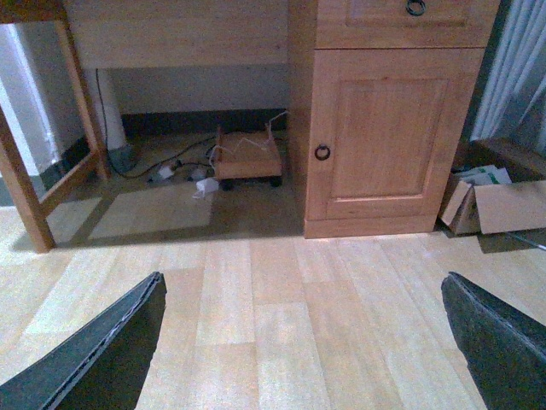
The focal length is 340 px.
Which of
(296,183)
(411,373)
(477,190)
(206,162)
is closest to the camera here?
(411,373)

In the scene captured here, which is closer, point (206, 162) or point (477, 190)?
point (477, 190)

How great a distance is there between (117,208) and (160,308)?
122.9 cm

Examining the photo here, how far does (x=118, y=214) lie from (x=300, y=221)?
0.631 m

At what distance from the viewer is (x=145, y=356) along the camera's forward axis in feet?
0.286

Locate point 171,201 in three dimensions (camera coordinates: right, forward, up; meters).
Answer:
(-0.375, 1.246, 0.029)

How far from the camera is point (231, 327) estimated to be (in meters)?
0.761

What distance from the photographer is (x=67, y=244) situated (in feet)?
3.388

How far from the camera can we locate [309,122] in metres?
0.885

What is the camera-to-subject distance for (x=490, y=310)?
81mm

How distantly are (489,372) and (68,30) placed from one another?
142.5 cm

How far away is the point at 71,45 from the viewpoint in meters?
1.141

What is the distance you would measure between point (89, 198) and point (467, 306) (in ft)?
4.580

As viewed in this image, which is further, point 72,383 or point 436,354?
point 436,354

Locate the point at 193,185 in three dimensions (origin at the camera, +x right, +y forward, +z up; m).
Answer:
(-0.315, 1.339, 0.092)

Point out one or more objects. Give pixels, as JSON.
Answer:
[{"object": "wheeled wooden board", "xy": [246, 157]}, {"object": "cardboard box", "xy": [499, 206]}]

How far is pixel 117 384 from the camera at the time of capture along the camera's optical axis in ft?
0.249

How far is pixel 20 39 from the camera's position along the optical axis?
102.7cm
